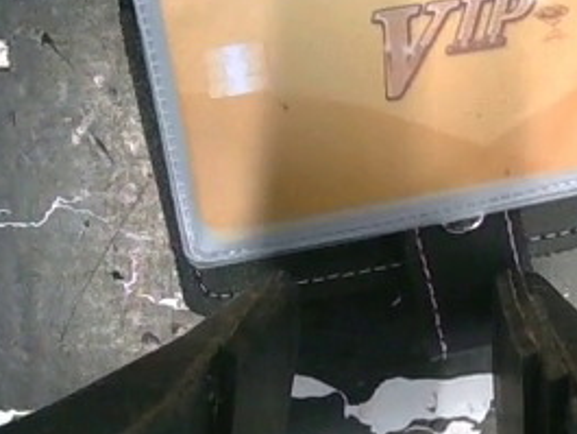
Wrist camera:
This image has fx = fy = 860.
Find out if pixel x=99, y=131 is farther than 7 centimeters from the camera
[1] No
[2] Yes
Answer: 2
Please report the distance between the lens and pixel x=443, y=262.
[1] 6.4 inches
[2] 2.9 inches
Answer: 1
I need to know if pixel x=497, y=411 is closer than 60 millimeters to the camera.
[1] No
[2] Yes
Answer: 1
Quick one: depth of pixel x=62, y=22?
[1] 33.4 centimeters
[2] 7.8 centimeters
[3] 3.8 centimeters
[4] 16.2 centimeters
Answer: 4
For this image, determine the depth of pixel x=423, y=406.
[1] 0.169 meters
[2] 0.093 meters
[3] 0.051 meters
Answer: 1
